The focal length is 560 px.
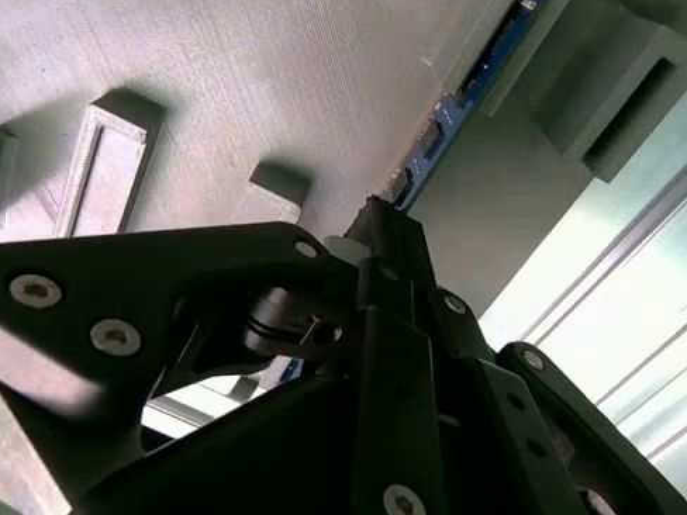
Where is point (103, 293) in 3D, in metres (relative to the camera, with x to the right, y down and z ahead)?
(-0.035, 0.005, 0.080)

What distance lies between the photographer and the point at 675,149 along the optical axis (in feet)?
0.541

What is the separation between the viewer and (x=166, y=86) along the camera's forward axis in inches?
6.24

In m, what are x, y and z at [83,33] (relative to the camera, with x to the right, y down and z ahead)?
(-0.070, -0.061, 0.153)

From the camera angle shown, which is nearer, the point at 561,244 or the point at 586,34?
the point at 586,34

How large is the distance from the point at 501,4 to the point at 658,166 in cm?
7.7

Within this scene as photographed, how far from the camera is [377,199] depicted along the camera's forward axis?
0.156 meters

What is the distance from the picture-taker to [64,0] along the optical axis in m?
0.149

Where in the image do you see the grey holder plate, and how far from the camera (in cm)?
(252, 41), 15.1 cm

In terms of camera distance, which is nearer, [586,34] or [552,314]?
[586,34]

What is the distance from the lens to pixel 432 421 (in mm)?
81

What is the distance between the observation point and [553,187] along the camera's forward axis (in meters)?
0.166

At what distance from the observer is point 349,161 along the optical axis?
0.166 meters

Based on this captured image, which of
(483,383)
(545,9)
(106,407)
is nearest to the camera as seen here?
(106,407)

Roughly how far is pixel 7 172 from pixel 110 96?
5.0 cm

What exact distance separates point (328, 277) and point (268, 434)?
0.145ft

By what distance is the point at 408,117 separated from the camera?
0.521ft

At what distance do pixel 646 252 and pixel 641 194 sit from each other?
0.022 metres
